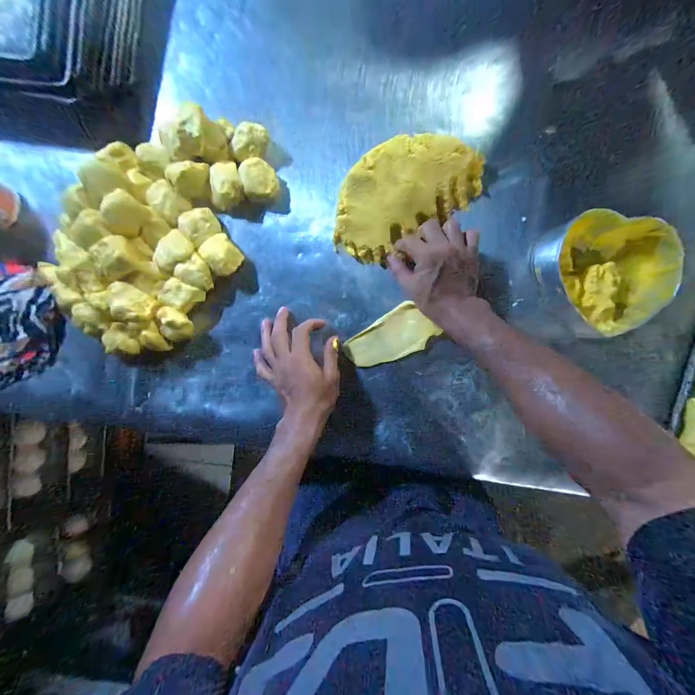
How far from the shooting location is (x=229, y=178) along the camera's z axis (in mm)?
407

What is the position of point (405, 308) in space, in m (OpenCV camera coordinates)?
(0.085, -0.057, 0.436)

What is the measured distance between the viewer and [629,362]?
1.423ft

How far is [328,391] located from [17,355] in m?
0.474

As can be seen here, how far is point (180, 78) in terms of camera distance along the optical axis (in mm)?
420

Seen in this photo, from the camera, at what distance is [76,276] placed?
40.0 centimetres

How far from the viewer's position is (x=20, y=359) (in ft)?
1.455

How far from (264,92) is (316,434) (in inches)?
19.76

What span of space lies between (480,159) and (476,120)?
0.072 m

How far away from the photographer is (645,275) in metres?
0.401

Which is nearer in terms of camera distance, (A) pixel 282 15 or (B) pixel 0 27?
(B) pixel 0 27

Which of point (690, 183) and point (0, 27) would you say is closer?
point (0, 27)

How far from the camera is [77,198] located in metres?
0.391

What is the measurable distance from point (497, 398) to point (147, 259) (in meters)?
0.537

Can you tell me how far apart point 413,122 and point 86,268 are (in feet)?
1.621

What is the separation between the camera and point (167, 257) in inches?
15.90

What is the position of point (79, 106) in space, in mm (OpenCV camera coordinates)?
(-344, -309, 382)

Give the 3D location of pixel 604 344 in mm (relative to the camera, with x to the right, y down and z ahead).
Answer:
(378, -4, 437)

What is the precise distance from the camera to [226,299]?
45.4 centimetres

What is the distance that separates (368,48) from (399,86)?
6.9 cm
